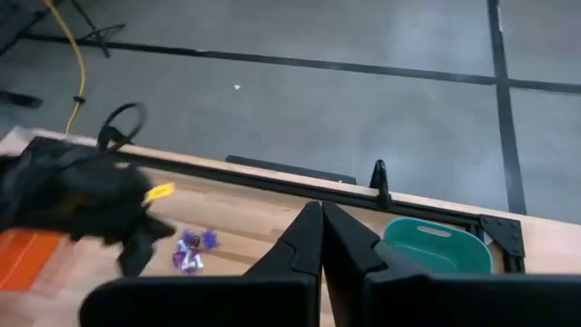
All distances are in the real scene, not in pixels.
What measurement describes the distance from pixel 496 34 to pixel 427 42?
47.0 centimetres

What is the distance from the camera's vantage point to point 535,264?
0.453 m

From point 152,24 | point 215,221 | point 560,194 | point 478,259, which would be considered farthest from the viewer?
point 152,24

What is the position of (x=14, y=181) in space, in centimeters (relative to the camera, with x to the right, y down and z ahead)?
(-28.7, 1.8, 29.7)

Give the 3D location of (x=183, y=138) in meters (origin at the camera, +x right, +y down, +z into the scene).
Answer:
(-0.665, -0.147, 1.741)

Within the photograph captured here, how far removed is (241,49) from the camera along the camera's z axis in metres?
2.110

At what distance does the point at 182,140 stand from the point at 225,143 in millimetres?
270

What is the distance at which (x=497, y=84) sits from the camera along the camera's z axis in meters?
1.762

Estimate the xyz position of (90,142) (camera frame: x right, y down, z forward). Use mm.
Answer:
(-465, -48, 659)

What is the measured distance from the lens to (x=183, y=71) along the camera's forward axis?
2.049 m

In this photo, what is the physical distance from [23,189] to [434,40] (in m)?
2.282

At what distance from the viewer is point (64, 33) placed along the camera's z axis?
7.955 ft

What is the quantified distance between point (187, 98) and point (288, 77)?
669 millimetres

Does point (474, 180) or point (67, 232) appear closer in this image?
point (67, 232)

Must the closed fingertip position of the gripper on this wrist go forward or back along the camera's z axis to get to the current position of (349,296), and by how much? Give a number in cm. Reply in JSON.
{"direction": "back", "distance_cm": 4.0}

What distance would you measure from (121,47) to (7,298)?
2247 mm

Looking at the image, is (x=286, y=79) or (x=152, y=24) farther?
(x=152, y=24)

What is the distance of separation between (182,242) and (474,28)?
2.358 metres

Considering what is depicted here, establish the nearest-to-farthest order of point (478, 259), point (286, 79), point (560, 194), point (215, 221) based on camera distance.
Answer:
point (478, 259) < point (215, 221) < point (560, 194) < point (286, 79)

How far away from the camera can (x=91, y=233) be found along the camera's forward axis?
368 mm

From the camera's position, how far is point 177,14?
2.418 metres

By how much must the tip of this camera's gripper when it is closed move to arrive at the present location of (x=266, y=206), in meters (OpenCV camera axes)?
(-0.066, 0.063, 0.444)

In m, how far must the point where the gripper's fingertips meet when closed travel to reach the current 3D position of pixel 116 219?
0.348

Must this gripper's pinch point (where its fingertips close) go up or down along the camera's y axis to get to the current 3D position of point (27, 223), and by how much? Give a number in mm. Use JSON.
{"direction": "down", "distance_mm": 46}

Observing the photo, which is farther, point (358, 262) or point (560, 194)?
point (560, 194)

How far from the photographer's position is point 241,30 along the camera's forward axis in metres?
2.227

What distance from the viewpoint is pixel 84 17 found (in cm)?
226.5
